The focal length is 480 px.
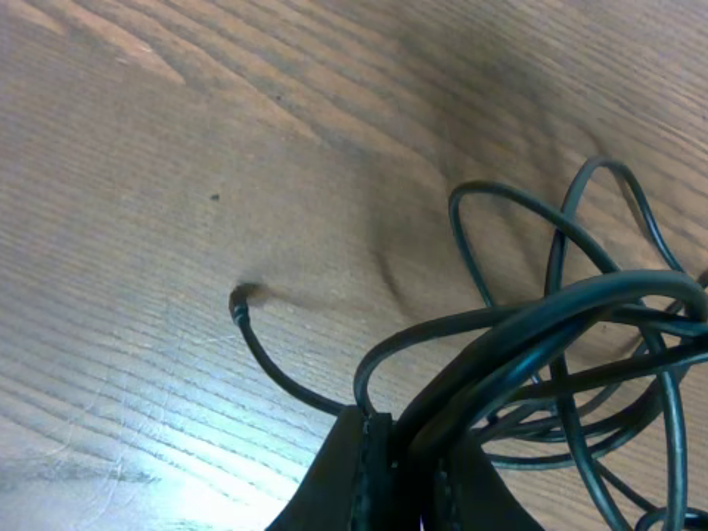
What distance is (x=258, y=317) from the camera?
242 millimetres

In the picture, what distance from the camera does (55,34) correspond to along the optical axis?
0.814 ft

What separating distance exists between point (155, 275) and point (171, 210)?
3.2 centimetres

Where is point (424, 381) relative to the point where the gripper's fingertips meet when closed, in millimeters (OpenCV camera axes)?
(27, 26, 149)

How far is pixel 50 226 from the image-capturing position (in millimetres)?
240

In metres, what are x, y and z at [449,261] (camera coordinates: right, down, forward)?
(0.051, -0.002, 0.250)

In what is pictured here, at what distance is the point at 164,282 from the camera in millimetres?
241

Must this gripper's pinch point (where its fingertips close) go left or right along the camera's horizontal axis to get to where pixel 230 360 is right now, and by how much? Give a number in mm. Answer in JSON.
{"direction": "left", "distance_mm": 68}

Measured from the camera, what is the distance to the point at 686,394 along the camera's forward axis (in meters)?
0.251

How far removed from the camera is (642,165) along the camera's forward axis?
0.262 m

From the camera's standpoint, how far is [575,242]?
0.252 metres

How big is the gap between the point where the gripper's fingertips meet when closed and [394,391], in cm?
15.1

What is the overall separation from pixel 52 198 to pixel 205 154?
0.240ft

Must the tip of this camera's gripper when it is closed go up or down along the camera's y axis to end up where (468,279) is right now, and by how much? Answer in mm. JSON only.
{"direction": "up", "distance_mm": 26}

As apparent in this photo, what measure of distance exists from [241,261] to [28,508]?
0.470ft

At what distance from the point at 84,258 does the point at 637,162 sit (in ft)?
0.976

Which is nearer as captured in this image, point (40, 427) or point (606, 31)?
point (40, 427)

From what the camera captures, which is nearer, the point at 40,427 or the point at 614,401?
the point at 40,427

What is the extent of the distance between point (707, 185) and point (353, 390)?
0.780 feet

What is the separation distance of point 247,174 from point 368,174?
2.40 inches

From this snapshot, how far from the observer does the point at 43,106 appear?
0.245 metres

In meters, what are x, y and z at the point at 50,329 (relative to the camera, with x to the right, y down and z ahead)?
(-0.140, 0.030, 0.236)

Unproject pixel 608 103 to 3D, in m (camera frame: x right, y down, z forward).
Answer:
(0.148, -0.094, 0.264)

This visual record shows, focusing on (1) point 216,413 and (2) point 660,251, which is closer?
(1) point 216,413

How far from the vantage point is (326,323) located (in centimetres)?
24.3
